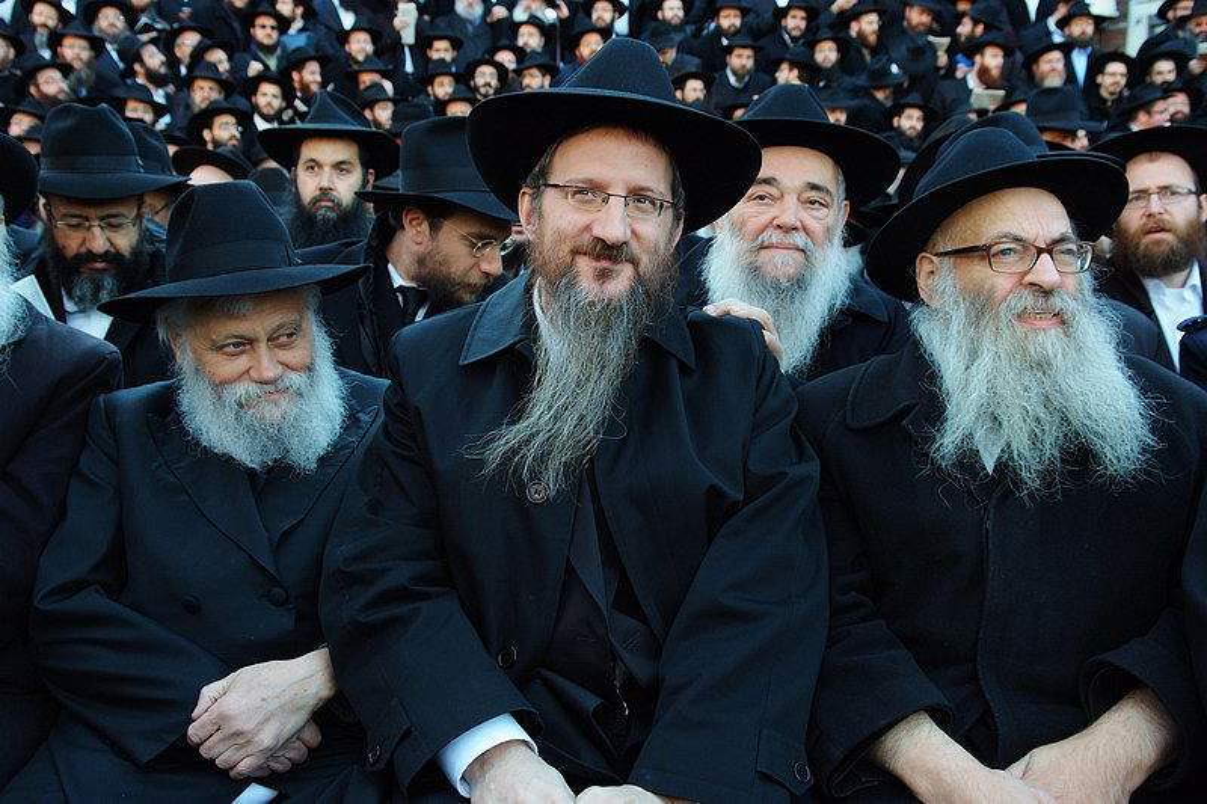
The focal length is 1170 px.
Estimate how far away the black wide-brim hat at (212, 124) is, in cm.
560.0
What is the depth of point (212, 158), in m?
4.43
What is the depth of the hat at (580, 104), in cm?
135.2
